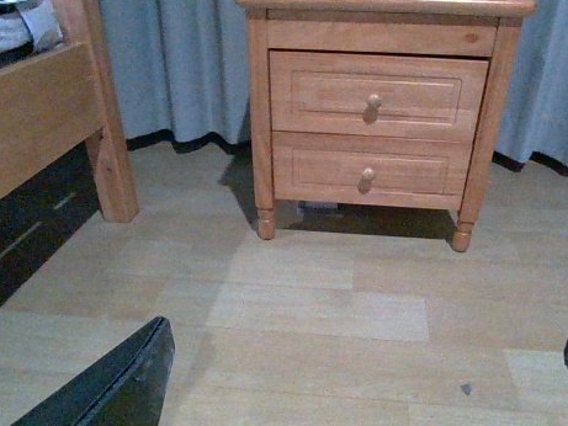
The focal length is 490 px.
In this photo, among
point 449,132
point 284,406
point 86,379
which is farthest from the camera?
point 449,132

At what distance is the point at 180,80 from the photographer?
125.6 centimetres

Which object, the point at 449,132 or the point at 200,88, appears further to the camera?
the point at 200,88

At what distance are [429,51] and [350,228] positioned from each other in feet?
1.441

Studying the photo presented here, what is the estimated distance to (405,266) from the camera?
3.177 feet

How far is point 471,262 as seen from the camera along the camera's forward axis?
0.975 meters

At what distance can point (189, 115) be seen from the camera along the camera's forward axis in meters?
1.304

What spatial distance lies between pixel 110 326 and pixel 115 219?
31.6 cm

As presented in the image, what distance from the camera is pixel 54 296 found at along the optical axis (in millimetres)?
910

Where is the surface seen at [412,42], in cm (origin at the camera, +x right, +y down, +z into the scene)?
(20.6, -27.3, 78.5)

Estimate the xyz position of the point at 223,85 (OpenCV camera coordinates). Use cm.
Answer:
(-14.7, -31.4, 124.6)

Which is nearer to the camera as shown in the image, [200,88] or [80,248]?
[80,248]

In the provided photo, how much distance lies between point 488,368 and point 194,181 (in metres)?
0.869

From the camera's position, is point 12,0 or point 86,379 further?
point 12,0

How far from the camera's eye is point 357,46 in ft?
2.617

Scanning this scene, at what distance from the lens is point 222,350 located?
783mm

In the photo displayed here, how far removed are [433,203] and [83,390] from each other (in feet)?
2.934

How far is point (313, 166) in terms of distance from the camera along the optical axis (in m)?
0.916

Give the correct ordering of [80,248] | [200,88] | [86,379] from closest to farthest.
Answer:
[86,379], [80,248], [200,88]

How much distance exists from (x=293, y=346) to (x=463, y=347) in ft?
0.908

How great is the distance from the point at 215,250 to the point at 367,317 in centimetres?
35.9

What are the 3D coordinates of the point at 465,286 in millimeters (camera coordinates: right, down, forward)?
(345, 140, 908)

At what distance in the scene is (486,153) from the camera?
85.4 centimetres
